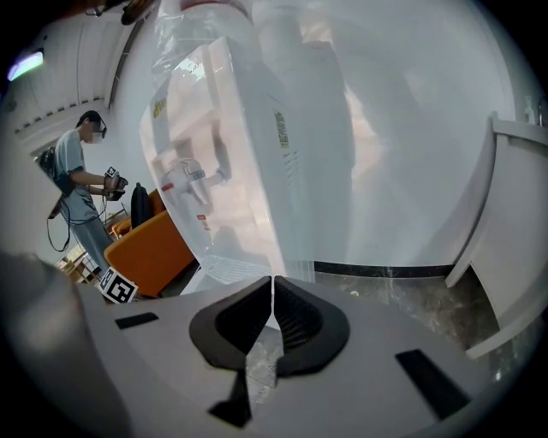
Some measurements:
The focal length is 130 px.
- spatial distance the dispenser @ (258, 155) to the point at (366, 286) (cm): 76
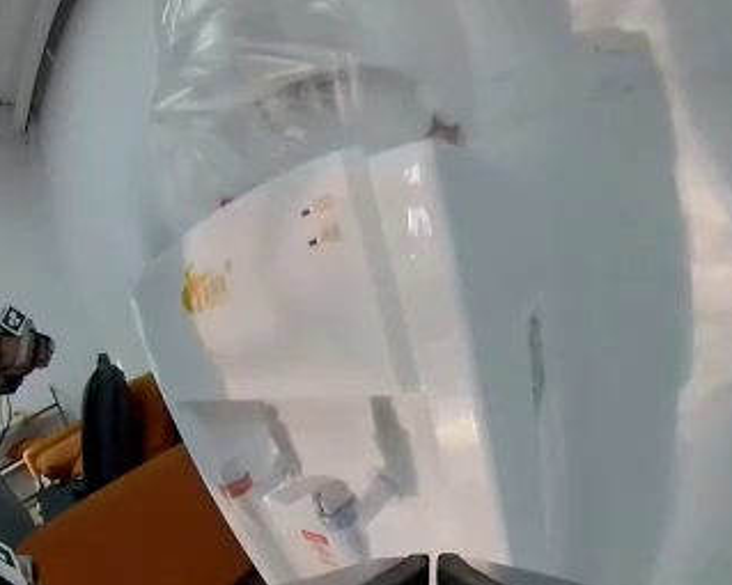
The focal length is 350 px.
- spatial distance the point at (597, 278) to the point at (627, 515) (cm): 37
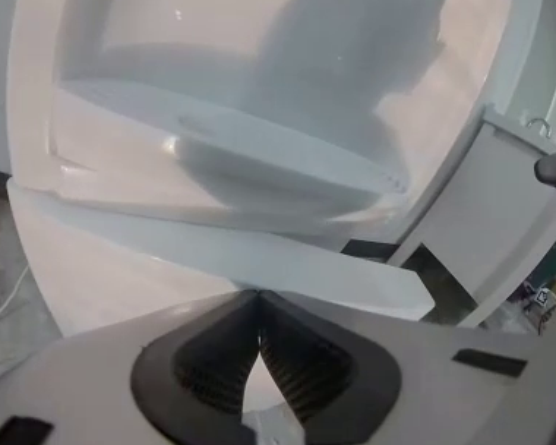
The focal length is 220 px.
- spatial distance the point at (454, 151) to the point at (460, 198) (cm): 21
